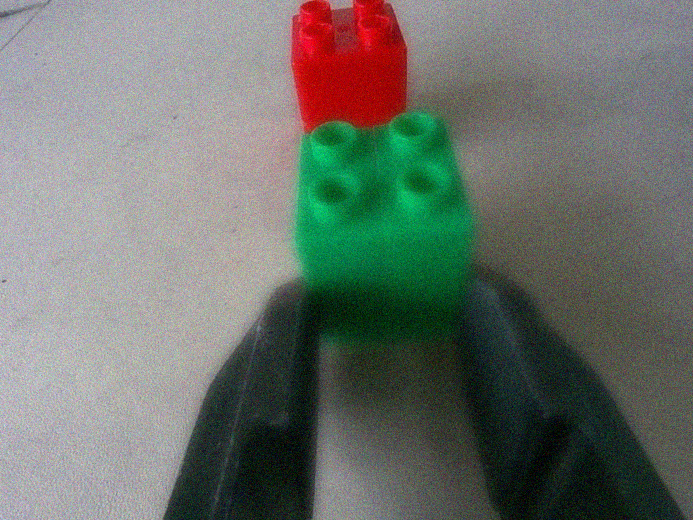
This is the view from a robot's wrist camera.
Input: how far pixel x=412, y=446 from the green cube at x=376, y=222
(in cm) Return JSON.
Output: {"answer_cm": 4.6}
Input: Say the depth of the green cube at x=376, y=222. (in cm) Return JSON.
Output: {"answer_cm": 7.9}
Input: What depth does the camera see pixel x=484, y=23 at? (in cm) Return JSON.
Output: {"answer_cm": 20.3}
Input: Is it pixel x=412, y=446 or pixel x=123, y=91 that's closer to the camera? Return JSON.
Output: {"answer": "pixel x=412, y=446"}
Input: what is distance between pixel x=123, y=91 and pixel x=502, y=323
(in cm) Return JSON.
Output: {"answer_cm": 20.4}
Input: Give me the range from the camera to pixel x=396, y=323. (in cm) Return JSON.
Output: {"answer_cm": 9.0}
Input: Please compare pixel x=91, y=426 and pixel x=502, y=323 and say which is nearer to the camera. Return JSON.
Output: {"answer": "pixel x=502, y=323"}
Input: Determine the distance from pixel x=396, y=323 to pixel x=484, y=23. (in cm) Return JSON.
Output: {"answer_cm": 17.9}
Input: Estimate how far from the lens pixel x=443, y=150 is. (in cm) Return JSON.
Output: {"answer_cm": 9.0}
